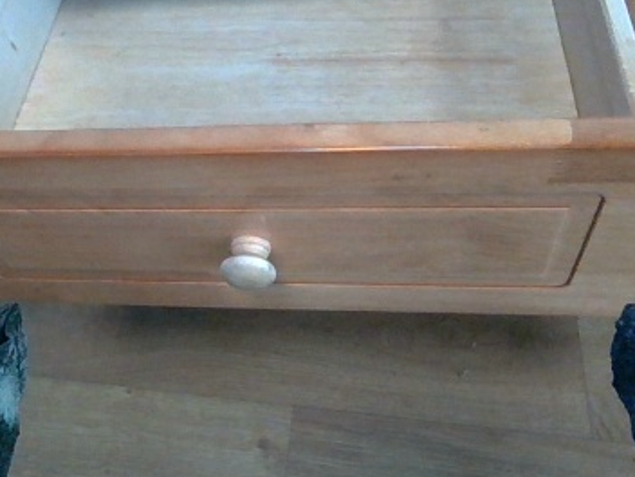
[INFO] the drawer at <367, 96> lateral side vs the fingertips: right
[INFO] distance from fingertips to the round knob at <248, 270> (centimeters): 21.7
[INFO] fingers to the drawer at <367, 96> forward along the gripper's axis (centimeters): 30.4
